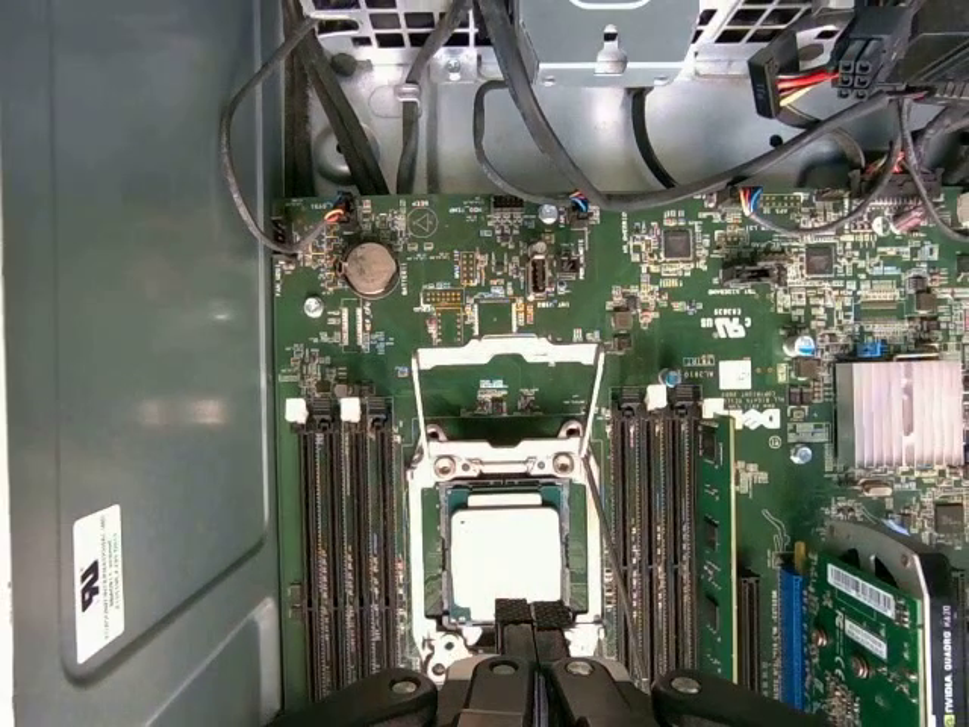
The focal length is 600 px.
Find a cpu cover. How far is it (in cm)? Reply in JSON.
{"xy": [506, 350], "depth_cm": 23.5}
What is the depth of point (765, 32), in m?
0.239
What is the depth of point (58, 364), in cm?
11.8
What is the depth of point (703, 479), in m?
0.229
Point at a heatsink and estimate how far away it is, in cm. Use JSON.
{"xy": [901, 417], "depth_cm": 23.0}
